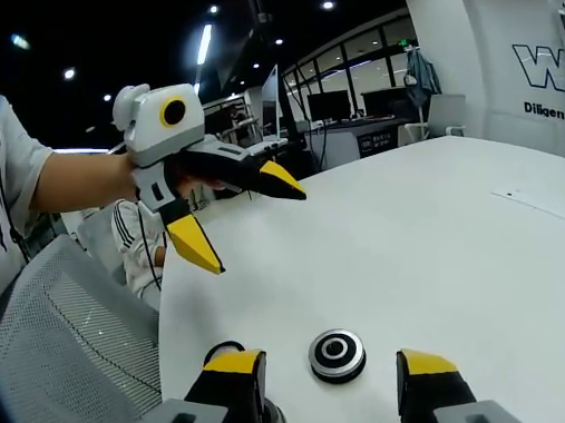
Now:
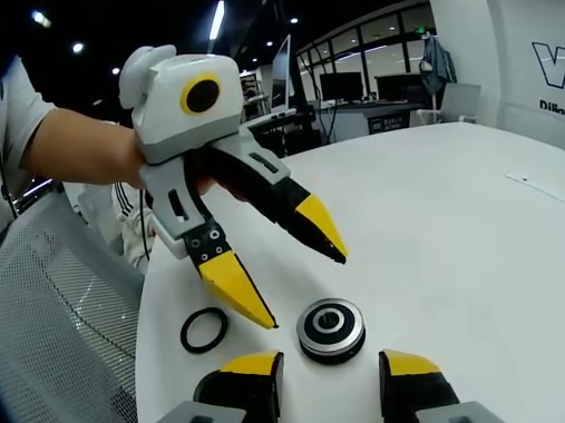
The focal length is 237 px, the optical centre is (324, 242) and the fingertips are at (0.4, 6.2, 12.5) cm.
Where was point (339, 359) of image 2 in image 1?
[344, 379]
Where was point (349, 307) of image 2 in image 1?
[351, 336]
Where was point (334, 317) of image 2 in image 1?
[339, 345]
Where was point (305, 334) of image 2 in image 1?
[316, 360]
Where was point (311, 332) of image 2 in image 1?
[320, 358]
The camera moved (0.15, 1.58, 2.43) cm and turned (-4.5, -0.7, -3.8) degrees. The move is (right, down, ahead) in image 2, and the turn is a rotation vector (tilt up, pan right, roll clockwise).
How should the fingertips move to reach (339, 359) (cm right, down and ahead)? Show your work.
Same point in image 1: (344, 379)
Lens distortion: too large to triangulate
Depth by eye ≈ 12.8 cm
Right of the camera ≈ 0.9 cm
Down from the camera ≈ 6.9 cm
From the fingertips = (right, down, depth) - fingertips = (0.9, 6.9, 12.8) - (0.4, 6.2, 12.5) = (0.5, 0.7, 0.3) cm
Between the fingers? yes
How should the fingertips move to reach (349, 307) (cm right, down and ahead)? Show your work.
Same point in image 1: (351, 336)
Lens distortion: too large to triangulate
Depth by eye ≈ 14.2 cm
Right of the camera = (x - centre x) × depth / focal length = (349 - 324) × 14.2 / 237 = 1.5 cm
Down from the camera = (y - centre y) × depth / focal length = (307 - 242) × 14.2 / 237 = 3.9 cm
From the fingertips = (right, down, depth) - fingertips = (1.5, 3.9, 14.2) - (0.4, 6.2, 12.5) = (1.1, -2.3, 1.7) cm
Between the fingers? no
